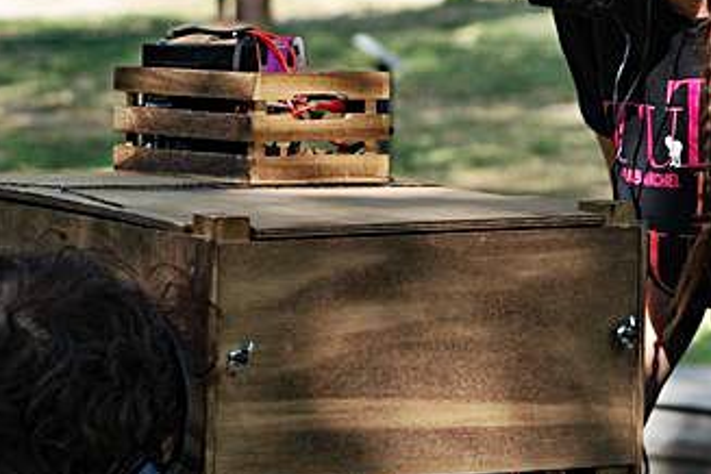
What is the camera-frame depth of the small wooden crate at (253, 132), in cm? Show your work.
Opposite edges: (114, 121), (394, 128)
Actual size parallel to the image plane ≈ 25.8 cm
Size in the image = √((394 - 114)² + (128 - 121)²) = 280 px
Focal length ≈ 2910 px
Depth = focal length · actual size / size in the image = 2910 · 25.8 / 280 = 268.1 cm
